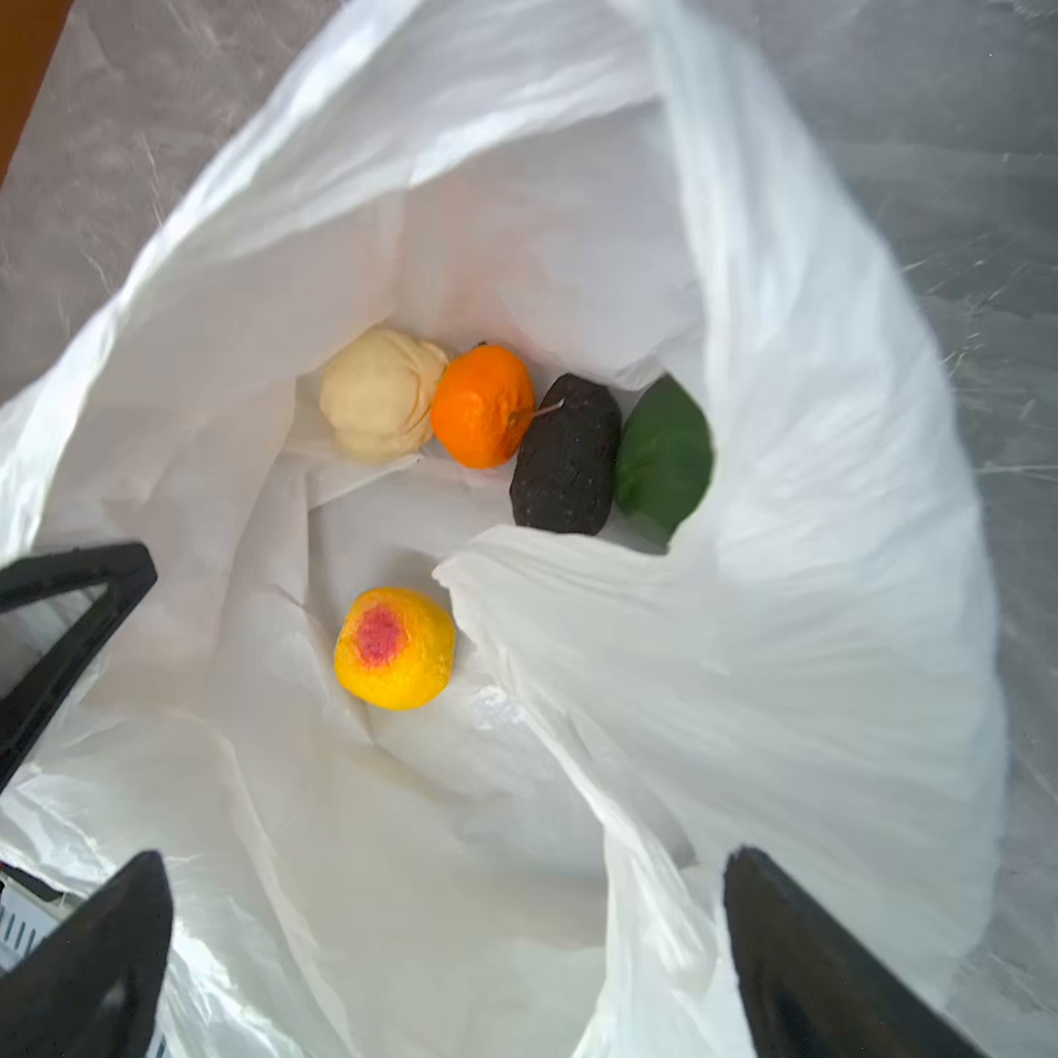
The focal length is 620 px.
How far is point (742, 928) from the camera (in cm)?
8.9
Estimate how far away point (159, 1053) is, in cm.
36.2
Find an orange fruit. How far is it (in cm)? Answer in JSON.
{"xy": [482, 404], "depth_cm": 32.2}
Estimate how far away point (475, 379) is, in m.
0.325
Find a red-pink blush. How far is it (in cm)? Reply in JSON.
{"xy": [379, 625], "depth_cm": 31.6}
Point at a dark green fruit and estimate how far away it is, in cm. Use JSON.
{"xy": [665, 446], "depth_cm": 28.1}
